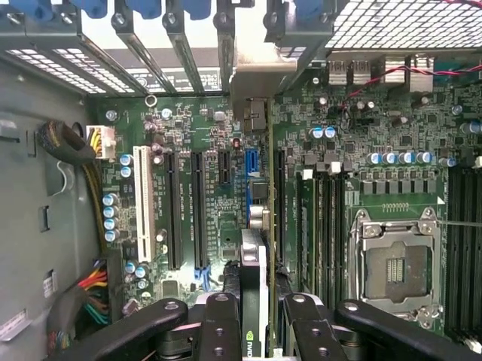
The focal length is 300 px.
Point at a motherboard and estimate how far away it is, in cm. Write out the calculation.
Location: (360, 165)
Edges: (105, 207), (447, 207)
Size in pixels = 447 − 105 = 342 px
Physical size ≈ 27.0 cm
Depth = focal length × physical size / size in pixels = 300 × 27.0 / 342 = 23.7 cm
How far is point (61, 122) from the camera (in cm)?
16.9
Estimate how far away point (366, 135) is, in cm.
23.2
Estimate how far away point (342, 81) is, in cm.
21.3
